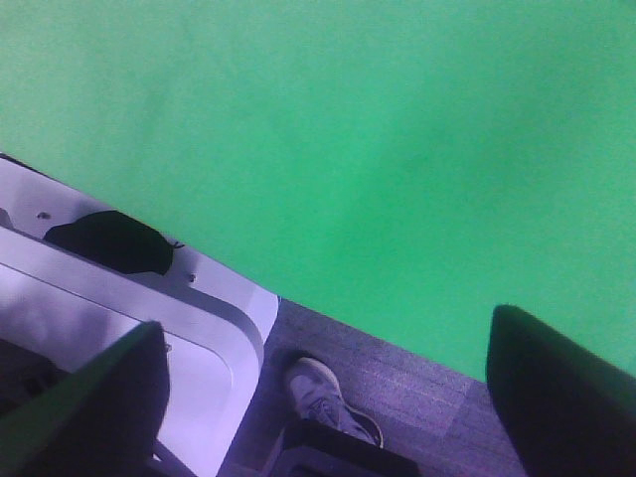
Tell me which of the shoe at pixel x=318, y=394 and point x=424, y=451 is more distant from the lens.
Point x=424, y=451
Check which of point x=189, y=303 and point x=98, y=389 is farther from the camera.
Point x=189, y=303
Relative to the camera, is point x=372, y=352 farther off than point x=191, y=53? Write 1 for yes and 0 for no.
1
